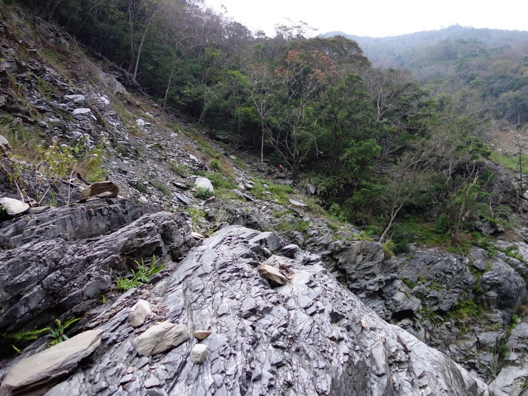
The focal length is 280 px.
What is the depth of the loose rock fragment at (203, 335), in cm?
281.2
